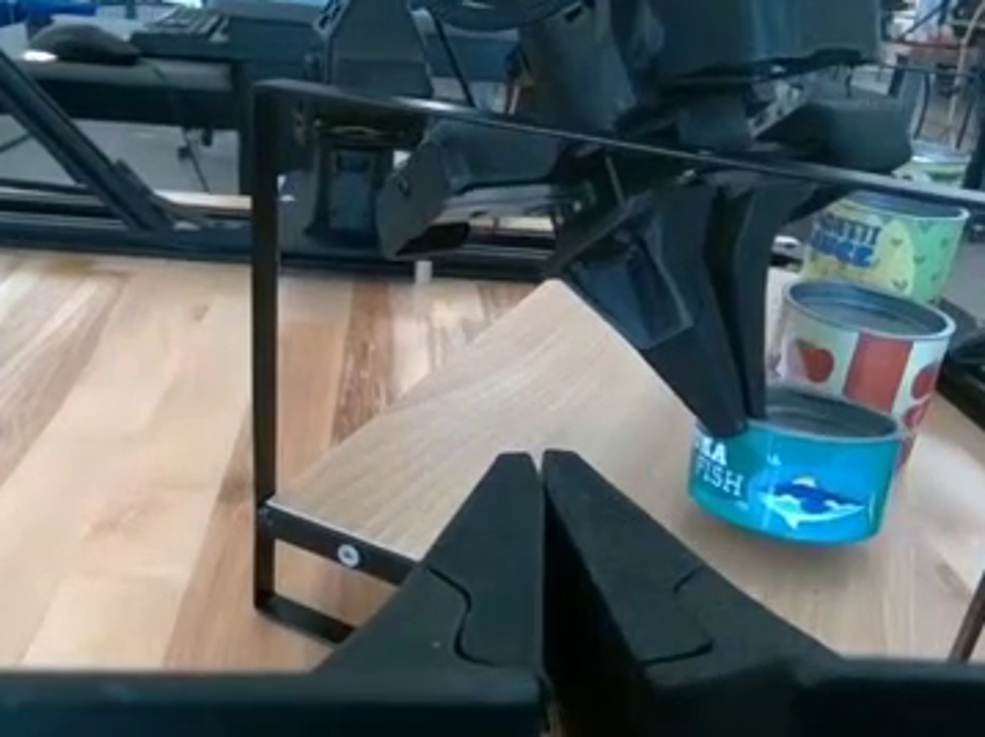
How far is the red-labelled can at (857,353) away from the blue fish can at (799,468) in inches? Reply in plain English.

The straight-line distance between the red-labelled can at (857,353) and the blue fish can at (799,468) is 3 inches.

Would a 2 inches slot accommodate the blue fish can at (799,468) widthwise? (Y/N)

N

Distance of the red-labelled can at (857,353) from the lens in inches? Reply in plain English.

In camera coordinates, the red-labelled can at (857,353) has a depth of 13 inches.

